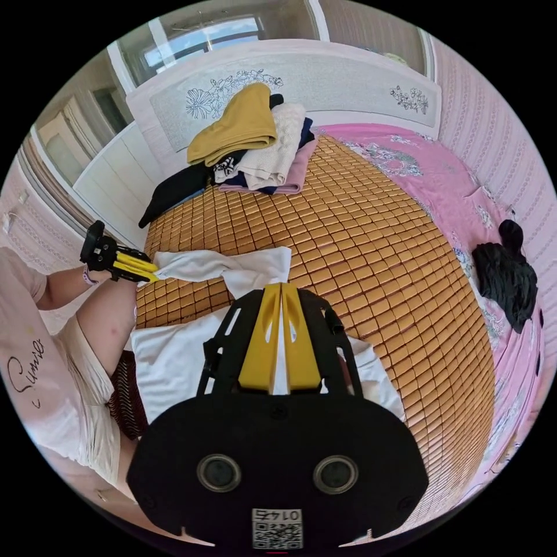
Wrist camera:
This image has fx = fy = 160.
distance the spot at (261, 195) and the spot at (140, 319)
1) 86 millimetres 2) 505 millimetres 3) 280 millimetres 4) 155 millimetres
2)
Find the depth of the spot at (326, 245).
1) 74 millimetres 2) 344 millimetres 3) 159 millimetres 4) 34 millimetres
2)
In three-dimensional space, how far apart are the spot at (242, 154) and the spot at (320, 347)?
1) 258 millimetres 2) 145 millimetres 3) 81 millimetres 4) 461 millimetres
4)
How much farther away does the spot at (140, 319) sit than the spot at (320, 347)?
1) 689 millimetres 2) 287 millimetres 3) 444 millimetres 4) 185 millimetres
2)
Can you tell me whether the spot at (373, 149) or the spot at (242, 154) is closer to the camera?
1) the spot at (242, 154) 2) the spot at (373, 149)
1)
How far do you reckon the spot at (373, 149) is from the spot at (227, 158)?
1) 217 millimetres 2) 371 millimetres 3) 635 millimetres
3)
